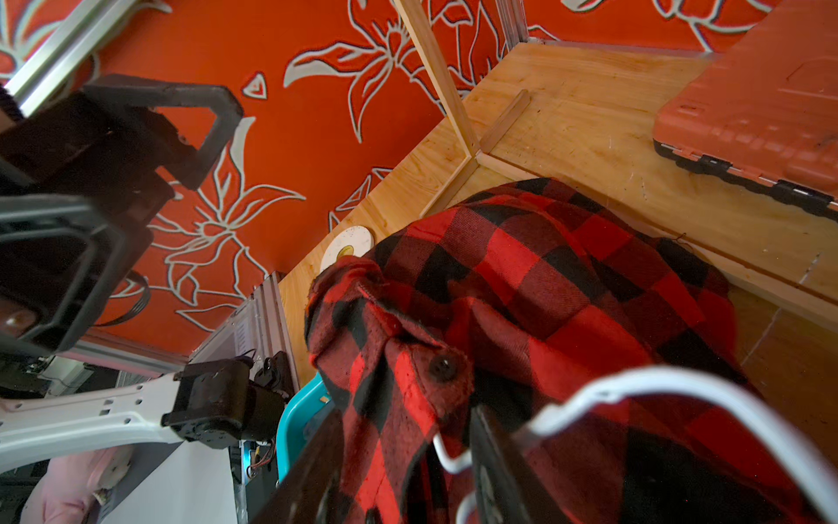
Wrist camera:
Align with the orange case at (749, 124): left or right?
Right.

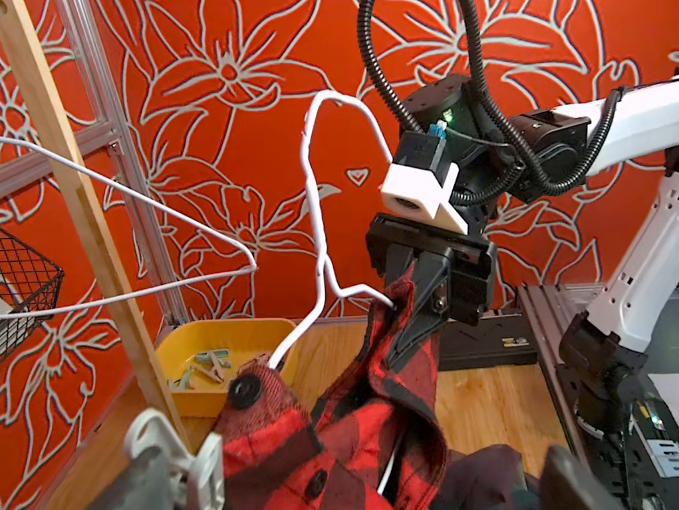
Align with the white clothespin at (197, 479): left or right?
Left.

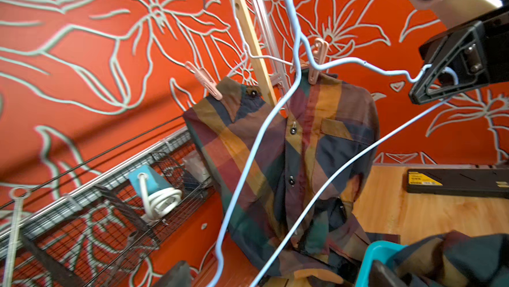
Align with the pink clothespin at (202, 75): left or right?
Left.

